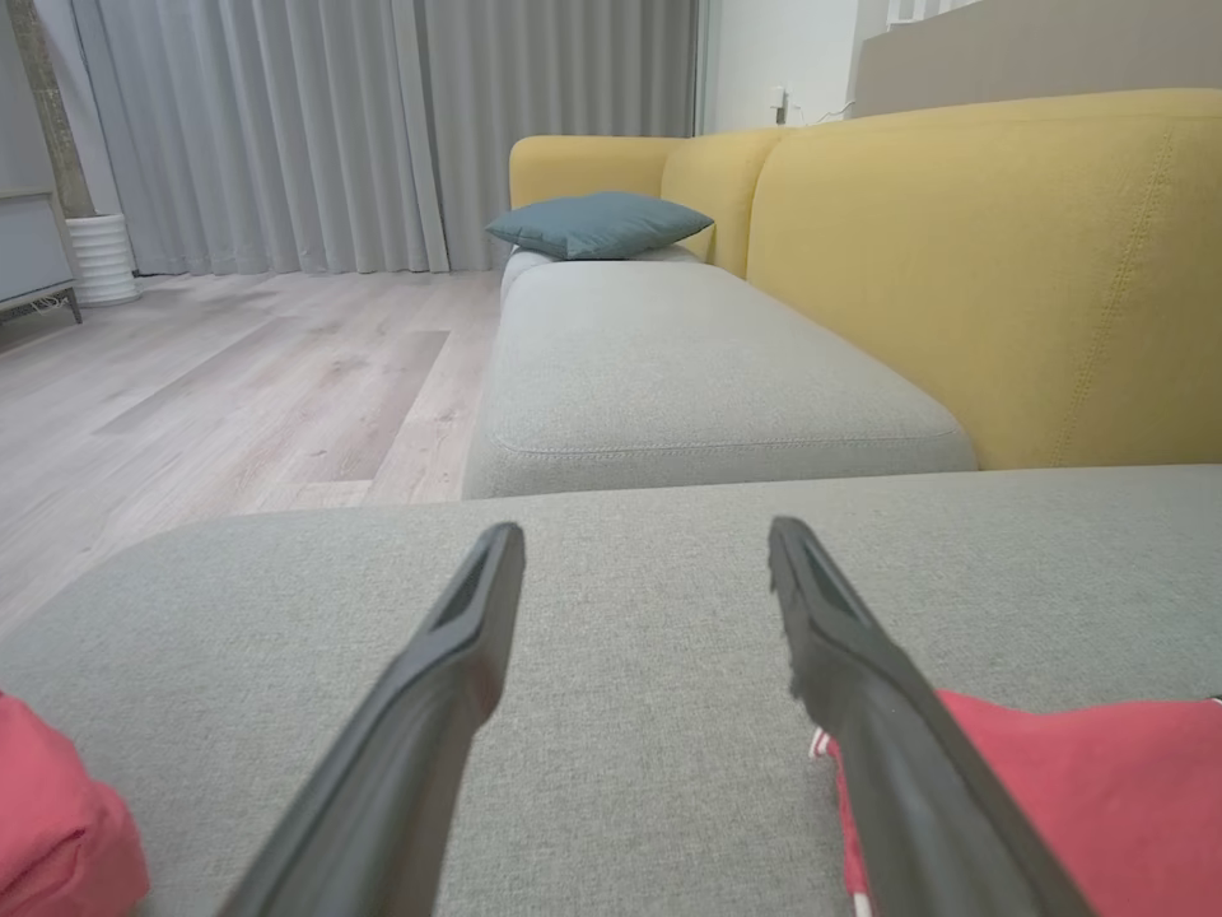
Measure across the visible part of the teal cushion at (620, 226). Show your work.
Physical size: about 63.8 cm
Edges: (489, 226), (708, 226)
Apparent size = 708 - 489 = 219 px
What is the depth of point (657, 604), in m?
0.328
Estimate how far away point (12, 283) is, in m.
2.050
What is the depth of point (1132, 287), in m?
0.570
